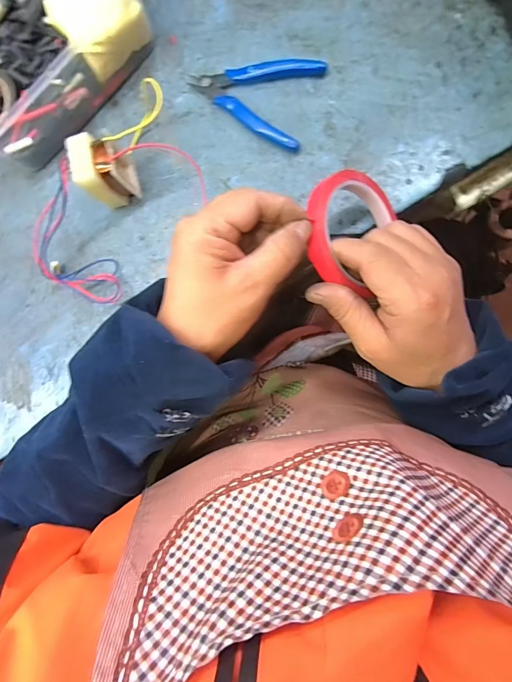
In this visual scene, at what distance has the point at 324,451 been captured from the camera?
23.1cm

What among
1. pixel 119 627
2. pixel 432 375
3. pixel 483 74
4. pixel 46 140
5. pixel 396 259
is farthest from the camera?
pixel 46 140

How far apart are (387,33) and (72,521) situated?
0.49 metres

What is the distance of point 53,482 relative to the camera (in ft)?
0.93

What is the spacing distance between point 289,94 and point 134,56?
0.16 meters

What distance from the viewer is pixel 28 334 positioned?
15.07 inches

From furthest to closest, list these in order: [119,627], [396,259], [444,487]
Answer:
1. [396,259]
2. [444,487]
3. [119,627]

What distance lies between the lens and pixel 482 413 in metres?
0.28

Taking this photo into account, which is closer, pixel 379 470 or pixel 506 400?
pixel 379 470

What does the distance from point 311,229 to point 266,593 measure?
0.22 m

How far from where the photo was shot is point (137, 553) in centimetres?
21.9

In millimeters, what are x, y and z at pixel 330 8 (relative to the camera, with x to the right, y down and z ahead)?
(68, -304, 344)

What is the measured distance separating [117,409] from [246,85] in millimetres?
313

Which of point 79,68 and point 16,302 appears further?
point 16,302

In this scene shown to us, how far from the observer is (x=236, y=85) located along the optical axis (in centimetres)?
35.2

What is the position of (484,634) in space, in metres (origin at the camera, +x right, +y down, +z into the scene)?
(0.094, 0.121, 0.155)

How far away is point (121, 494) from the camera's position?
295 millimetres

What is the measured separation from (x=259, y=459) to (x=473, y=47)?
1.268ft

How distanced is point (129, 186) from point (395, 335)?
26.9 cm

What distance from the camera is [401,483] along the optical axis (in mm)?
191

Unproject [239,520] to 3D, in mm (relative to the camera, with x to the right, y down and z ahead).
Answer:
(-10, 103, 217)

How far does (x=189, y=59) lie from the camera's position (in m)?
0.37

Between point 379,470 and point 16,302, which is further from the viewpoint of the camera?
point 16,302
